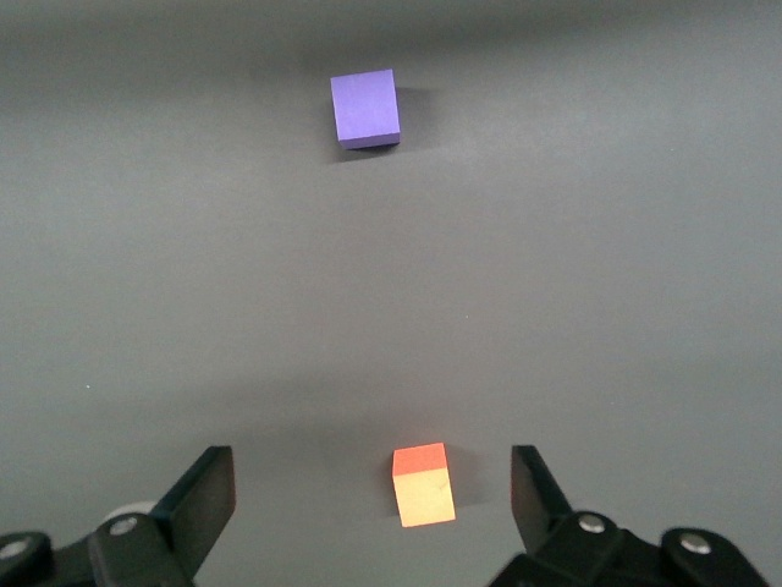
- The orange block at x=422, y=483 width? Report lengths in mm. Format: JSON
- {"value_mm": 61}
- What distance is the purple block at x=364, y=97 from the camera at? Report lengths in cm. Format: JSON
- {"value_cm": 45.9}
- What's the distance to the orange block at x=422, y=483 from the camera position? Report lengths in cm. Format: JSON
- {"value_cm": 51.8}
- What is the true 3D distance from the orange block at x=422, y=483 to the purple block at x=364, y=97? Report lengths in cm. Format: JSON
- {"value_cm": 40.8}
